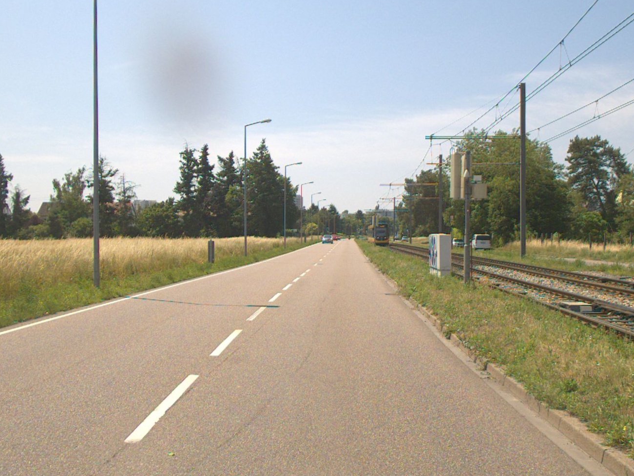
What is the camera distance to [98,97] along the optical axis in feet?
68.4

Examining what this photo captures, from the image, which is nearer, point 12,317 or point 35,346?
point 35,346

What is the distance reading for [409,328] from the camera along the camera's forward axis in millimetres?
13759

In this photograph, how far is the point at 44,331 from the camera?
1266 cm

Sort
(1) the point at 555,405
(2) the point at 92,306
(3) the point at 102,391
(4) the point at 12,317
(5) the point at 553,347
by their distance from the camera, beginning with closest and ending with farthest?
1. (1) the point at 555,405
2. (3) the point at 102,391
3. (5) the point at 553,347
4. (4) the point at 12,317
5. (2) the point at 92,306

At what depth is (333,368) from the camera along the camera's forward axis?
9.30 m

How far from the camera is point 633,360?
802 centimetres

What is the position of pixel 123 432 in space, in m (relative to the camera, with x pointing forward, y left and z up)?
(6.26, 1.53, -1.47)

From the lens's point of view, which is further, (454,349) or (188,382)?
(454,349)

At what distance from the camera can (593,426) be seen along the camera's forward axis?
6.08 meters

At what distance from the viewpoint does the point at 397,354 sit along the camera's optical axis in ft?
34.6

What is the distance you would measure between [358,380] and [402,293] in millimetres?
13719

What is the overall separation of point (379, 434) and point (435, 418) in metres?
0.77

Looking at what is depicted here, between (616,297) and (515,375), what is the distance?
1375 centimetres

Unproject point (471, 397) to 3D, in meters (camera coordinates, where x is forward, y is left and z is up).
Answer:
(7.82, -1.54, -1.51)

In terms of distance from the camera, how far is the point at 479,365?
9.71 m

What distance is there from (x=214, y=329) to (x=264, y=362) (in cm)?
364

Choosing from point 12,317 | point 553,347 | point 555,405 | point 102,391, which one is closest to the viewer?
point 555,405

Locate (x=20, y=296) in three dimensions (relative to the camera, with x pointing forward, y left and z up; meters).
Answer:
(17.85, 6.68, -1.26)

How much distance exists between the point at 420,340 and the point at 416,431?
592 cm

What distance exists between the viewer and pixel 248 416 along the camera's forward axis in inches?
270

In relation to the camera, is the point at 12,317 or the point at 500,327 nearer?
the point at 500,327

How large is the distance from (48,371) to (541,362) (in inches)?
217
